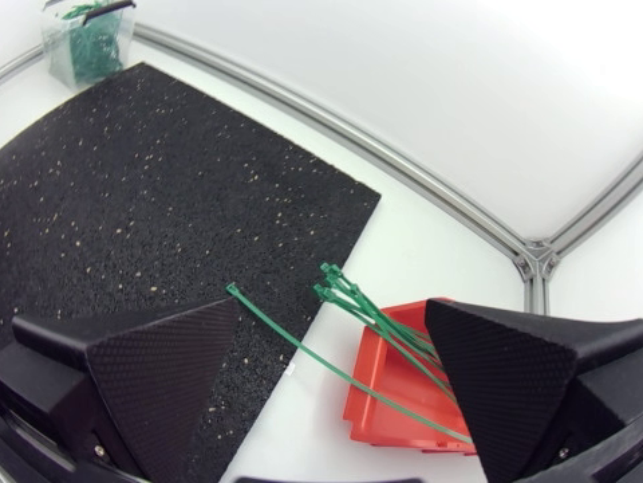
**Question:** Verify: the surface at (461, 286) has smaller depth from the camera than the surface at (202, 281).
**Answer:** no

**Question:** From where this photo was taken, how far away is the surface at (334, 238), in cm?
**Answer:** 41.4 cm

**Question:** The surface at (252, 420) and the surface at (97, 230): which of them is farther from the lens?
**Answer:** the surface at (97, 230)

